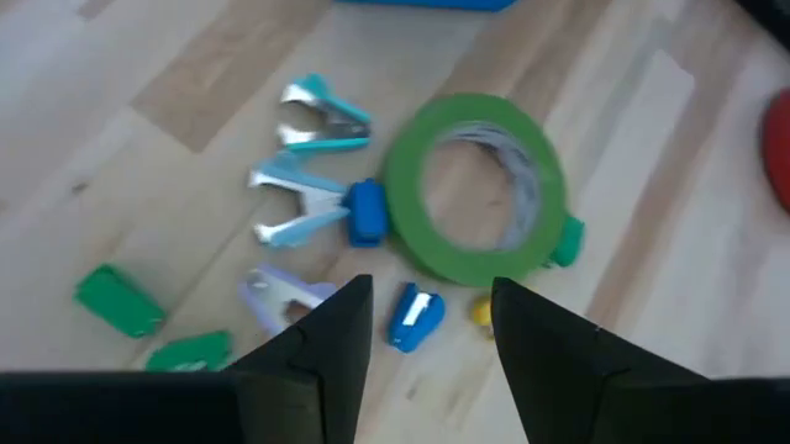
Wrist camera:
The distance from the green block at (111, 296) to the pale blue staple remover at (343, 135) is 14.4 centimetres.
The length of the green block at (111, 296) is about 4.0 centimetres.
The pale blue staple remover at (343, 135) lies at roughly 23.8 centimetres from the camera.
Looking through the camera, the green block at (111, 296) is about 18.6 centimetres away.
